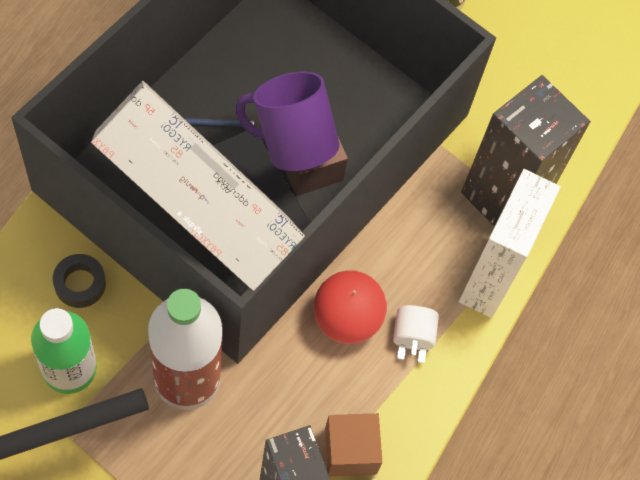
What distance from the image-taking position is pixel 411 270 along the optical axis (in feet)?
4.863

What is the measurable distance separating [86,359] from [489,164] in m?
0.462

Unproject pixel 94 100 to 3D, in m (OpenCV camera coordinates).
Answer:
(-0.239, -0.148, 1.442)

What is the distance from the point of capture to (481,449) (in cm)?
209.1

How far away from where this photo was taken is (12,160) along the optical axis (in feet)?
7.289

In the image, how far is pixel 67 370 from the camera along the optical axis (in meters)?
1.331

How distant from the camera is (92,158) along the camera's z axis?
4.929 ft

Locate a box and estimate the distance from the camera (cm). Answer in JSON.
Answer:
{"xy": [197, 185], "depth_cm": 125.5}

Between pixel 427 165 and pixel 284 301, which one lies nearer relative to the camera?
pixel 284 301

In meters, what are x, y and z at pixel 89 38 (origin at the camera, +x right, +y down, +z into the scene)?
(-0.394, -0.345, 2.322)

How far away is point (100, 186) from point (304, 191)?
0.273 metres

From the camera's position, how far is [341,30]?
1592 millimetres

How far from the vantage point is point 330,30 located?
1.591 m

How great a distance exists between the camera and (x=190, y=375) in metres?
1.294

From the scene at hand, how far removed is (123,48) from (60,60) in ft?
3.025

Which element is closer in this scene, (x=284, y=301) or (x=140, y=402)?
(x=140, y=402)

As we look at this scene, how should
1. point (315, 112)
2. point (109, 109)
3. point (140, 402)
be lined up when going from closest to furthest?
1. point (140, 402)
2. point (315, 112)
3. point (109, 109)

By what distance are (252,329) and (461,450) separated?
807 millimetres
